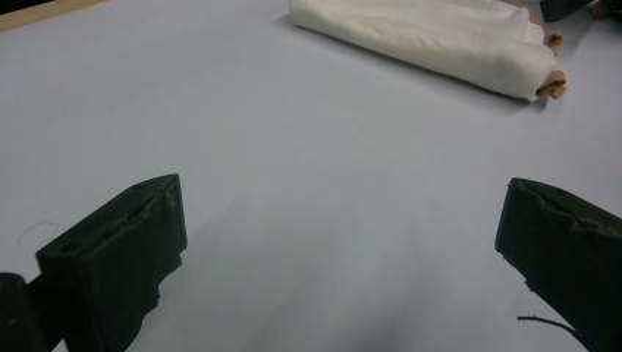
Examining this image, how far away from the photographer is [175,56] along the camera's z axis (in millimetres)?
256

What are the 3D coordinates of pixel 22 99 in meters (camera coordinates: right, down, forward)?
(-0.196, -0.053, 0.215)

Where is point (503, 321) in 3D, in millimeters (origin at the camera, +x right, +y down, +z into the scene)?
(79, 60, 130)

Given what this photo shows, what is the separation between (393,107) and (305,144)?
71mm

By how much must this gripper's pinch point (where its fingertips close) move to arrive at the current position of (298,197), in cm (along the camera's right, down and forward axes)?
(-1.6, 0.3, 5.3)

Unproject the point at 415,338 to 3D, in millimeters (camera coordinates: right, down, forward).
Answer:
(41, 64, 125)

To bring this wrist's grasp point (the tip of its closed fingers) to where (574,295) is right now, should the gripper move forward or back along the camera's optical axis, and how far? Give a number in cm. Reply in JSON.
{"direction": "back", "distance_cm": 4.6}

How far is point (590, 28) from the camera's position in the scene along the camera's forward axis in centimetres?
31.3

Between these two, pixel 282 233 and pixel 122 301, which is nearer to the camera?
pixel 122 301

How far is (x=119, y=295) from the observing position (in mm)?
61

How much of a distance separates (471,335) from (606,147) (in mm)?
163

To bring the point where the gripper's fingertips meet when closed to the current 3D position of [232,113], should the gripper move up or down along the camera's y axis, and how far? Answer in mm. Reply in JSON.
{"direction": "up", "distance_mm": 49}

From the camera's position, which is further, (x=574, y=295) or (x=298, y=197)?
(x=298, y=197)

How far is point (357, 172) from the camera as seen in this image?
0.585 ft

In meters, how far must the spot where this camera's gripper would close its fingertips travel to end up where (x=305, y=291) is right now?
0.049

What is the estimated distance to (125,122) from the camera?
7.97 inches

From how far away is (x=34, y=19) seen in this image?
0.332m

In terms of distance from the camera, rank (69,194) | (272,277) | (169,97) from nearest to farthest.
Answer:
(272,277), (69,194), (169,97)

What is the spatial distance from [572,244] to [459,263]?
0.275ft

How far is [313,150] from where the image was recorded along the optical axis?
189 mm

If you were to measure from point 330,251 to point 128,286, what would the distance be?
0.096 meters

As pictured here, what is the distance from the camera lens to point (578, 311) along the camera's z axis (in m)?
0.067

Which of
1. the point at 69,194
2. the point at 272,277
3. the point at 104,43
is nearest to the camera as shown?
the point at 272,277

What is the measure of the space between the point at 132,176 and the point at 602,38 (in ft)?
1.354

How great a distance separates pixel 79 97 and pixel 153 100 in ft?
0.170

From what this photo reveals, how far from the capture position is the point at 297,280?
13.8 centimetres

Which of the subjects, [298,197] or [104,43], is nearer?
[298,197]
